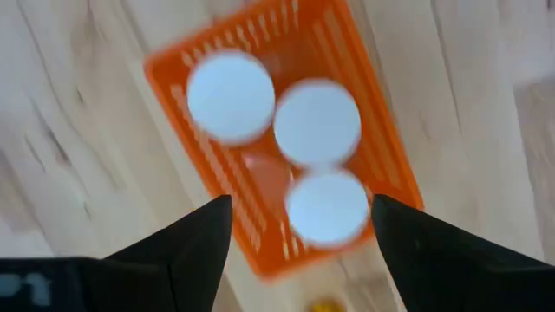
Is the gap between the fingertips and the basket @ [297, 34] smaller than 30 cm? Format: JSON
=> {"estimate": true}
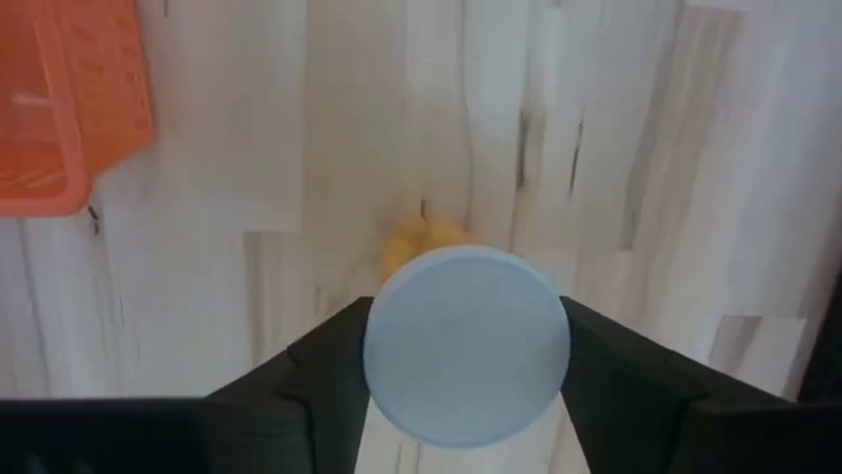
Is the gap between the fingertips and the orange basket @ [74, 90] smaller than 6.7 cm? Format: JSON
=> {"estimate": false}
